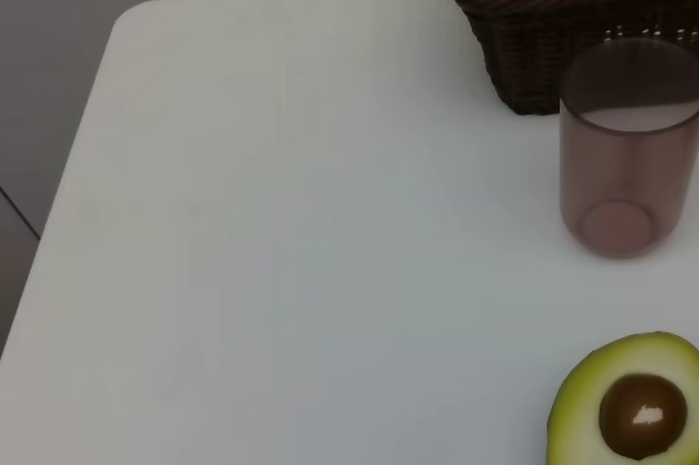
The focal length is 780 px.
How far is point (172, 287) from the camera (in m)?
0.457
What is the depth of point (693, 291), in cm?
41.2
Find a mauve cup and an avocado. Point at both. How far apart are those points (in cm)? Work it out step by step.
Mauve cup: pixel (635, 92), depth ≈ 38.1 cm
Avocado: pixel (635, 423), depth ≈ 32.1 cm
Difference in the image plane ≈ 15.1 cm
Depth difference = 38.1 − 32.1 = 6.0 cm
Total distance = √(difference in the image plane² + depth difference²) = √(15.1² + 6.0²) = 16.2 cm
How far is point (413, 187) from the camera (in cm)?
47.8
